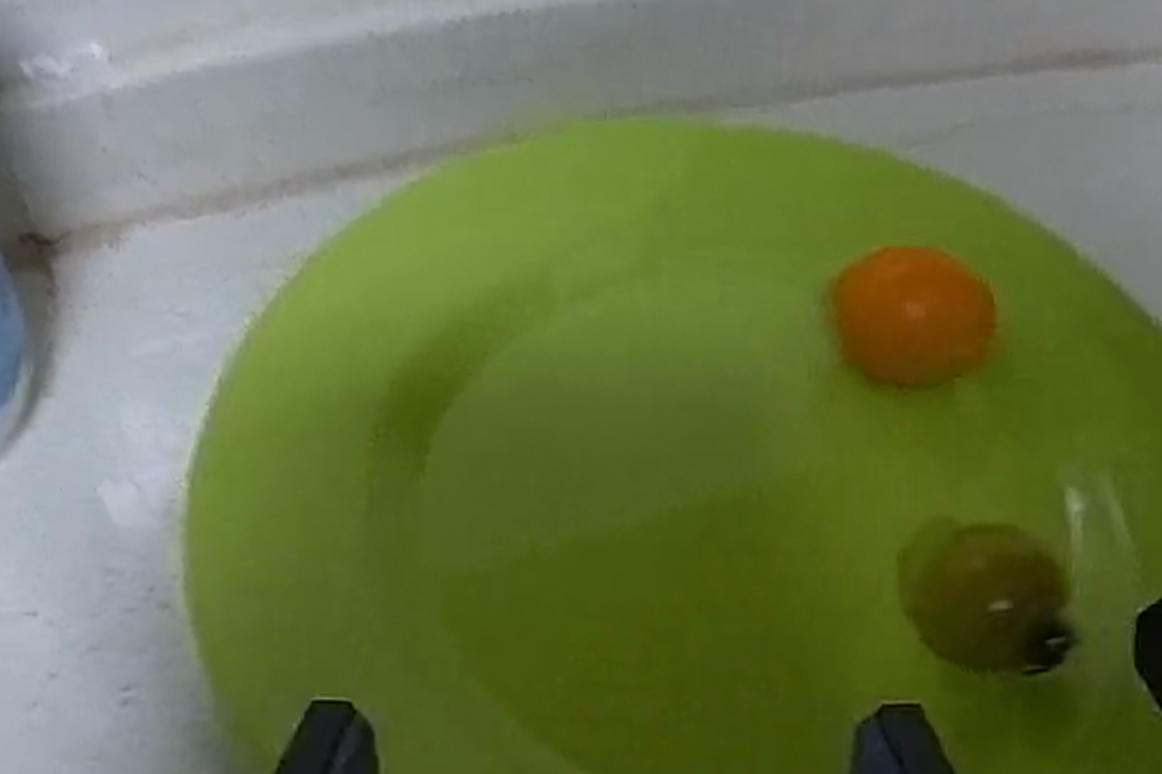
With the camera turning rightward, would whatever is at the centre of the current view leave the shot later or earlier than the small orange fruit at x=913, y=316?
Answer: Earlier
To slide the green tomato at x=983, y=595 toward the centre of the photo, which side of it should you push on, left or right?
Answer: Right
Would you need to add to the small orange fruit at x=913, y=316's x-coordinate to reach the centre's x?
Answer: No
